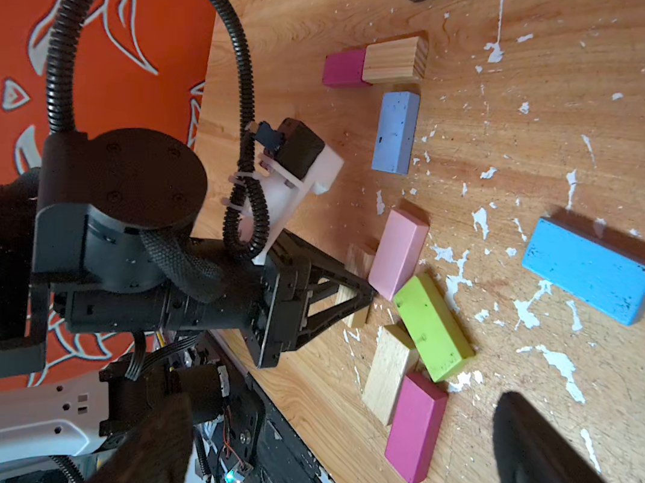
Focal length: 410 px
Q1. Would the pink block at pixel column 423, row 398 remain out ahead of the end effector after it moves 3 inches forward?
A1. Yes.

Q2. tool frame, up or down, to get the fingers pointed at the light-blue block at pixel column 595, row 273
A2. Down.

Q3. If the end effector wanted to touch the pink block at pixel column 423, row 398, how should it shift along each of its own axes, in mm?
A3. Right 51 millimetres, down 154 millimetres, forward 123 millimetres.

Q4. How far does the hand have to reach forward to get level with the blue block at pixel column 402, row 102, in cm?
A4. 25.1 centimetres.

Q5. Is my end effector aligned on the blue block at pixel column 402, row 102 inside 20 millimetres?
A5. No.

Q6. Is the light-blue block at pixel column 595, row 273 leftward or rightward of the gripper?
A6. Right.

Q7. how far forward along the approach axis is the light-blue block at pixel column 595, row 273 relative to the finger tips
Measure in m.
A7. 0.103 metres.

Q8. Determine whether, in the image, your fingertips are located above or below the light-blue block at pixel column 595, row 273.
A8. Below.

